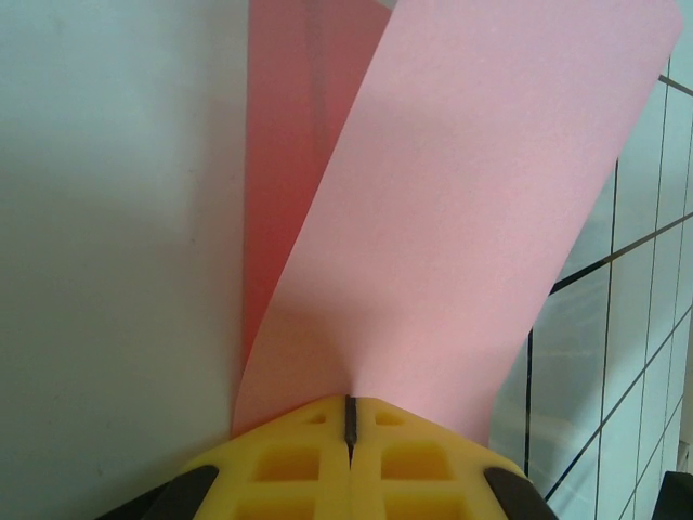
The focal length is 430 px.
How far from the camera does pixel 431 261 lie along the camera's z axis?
0.10m

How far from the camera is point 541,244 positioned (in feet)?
0.48

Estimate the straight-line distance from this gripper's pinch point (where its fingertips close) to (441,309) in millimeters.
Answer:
37

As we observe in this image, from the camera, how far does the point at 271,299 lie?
3.17 inches

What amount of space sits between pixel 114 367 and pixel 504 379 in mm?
126

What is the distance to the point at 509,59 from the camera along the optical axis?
10.9cm

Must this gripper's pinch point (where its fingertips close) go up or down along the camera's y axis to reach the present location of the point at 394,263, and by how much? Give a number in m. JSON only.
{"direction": "up", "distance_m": 0.034}

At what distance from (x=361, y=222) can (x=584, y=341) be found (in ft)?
0.57

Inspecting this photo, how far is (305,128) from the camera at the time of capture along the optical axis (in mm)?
82

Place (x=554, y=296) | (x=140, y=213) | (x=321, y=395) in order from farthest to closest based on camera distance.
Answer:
1. (x=554, y=296)
2. (x=321, y=395)
3. (x=140, y=213)

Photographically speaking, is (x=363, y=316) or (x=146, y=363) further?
(x=363, y=316)

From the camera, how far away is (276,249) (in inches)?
3.16

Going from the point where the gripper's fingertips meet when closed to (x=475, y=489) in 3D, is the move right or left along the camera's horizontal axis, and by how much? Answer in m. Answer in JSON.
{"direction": "right", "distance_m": 0.017}

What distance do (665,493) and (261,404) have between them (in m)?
0.16

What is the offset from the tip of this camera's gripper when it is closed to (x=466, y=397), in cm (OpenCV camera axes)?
(3.6, 0.7, 3.6)

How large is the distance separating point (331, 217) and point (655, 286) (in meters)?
0.33

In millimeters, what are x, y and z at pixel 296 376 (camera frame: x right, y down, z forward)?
(-10, 23, 85)

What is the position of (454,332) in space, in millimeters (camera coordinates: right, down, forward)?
(30, 19, 118)

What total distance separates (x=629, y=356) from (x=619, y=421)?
0.04 m

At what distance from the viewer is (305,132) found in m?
0.08

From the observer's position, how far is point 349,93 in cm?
8.9

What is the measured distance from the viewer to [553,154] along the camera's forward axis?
13.7 cm

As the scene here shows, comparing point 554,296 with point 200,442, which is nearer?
point 200,442

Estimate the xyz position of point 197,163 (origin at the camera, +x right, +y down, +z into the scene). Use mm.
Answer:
(-24, -16, 69)

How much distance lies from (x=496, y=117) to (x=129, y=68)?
3.42 inches

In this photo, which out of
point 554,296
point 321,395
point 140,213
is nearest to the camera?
point 140,213

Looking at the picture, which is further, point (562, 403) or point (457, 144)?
point (562, 403)
